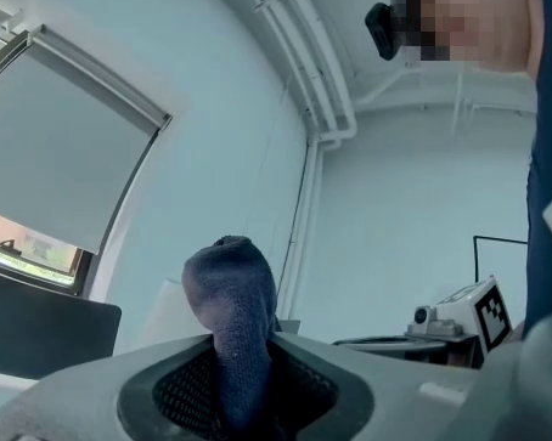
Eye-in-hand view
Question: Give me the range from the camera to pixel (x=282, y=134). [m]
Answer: approximately 1.317 m

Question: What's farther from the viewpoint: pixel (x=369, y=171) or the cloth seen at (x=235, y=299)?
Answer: pixel (x=369, y=171)

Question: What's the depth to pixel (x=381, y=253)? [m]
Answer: approximately 1.319 m

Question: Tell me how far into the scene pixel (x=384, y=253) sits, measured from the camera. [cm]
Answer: approximately 130.9 cm

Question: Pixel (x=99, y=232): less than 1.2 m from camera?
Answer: yep

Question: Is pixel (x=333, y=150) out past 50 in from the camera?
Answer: yep

